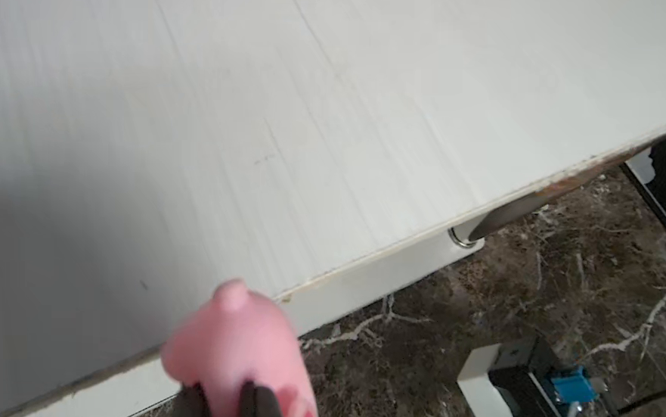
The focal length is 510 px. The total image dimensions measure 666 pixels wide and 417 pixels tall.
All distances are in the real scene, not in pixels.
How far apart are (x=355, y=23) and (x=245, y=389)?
0.151m

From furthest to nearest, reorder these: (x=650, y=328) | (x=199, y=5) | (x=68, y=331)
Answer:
(x=650, y=328) > (x=199, y=5) > (x=68, y=331)

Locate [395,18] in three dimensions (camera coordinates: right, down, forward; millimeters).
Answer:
(25, -75, 214)

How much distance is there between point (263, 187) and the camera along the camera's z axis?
6.48 inches

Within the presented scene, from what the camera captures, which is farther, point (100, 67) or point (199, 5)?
point (199, 5)

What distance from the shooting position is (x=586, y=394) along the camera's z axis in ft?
0.997

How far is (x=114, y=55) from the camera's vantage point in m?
0.161

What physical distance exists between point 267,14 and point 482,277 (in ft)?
1.558

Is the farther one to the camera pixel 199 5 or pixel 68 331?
pixel 199 5

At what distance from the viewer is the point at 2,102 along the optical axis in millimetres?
142

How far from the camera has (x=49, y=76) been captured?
0.150 meters

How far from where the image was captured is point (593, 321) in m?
0.639

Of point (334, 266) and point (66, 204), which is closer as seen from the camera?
point (66, 204)

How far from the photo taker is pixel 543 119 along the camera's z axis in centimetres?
21.9

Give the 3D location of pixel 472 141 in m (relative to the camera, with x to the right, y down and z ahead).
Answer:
(0.050, -0.025, 0.202)

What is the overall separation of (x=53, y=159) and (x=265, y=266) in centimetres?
7.1

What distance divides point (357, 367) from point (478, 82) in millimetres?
361

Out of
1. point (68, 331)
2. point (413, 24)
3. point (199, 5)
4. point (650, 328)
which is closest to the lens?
point (68, 331)

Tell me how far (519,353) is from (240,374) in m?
0.253

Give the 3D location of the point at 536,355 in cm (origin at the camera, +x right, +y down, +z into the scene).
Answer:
(10.4, 7.0, 31.5)

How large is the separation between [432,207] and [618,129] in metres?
0.098

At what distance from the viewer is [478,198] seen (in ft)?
0.633

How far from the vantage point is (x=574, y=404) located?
0.309 meters
